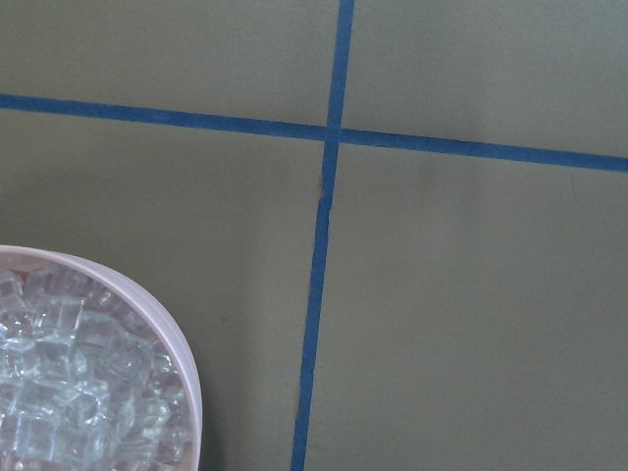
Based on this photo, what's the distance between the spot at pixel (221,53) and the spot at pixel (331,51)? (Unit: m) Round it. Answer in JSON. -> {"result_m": 0.08}
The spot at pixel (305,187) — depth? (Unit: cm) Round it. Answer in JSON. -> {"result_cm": 32}
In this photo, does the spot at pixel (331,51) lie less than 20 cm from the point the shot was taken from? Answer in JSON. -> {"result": false}
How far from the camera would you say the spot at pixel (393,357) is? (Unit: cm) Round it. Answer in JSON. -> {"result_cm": 33}
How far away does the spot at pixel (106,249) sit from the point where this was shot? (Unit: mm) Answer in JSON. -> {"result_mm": 324}
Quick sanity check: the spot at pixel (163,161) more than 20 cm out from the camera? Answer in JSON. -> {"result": true}
